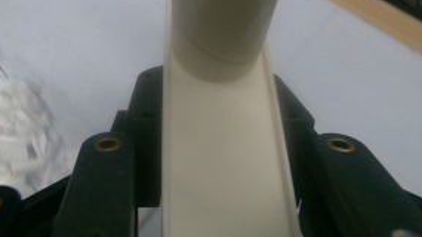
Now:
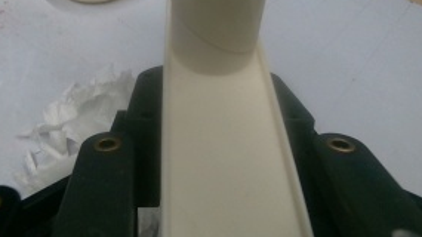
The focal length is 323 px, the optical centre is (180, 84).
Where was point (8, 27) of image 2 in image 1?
out of view
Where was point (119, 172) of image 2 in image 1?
on the gripper
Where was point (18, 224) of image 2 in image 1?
on the gripper
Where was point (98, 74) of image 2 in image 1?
out of view
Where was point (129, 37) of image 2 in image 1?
out of view
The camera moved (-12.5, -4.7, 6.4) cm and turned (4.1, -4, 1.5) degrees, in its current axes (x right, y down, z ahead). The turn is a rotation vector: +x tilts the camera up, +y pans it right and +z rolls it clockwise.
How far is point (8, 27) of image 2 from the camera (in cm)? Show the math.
Match in image 1: out of view, so can't triangulate
Depth by eye ~ 22.7 cm
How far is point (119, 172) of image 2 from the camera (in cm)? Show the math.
Match in image 1: it moves with the camera, so can't triangulate
Depth by eye ~ 6.4 cm
